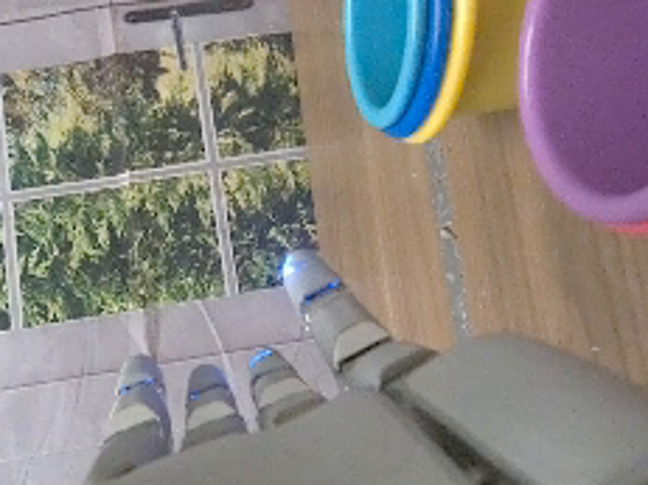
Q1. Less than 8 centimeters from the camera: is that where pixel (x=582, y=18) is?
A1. no

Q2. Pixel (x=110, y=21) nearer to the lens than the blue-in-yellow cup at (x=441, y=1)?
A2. no

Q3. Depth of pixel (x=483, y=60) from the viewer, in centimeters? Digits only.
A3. 22.6

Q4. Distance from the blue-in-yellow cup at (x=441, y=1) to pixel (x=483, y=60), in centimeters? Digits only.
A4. 2.5

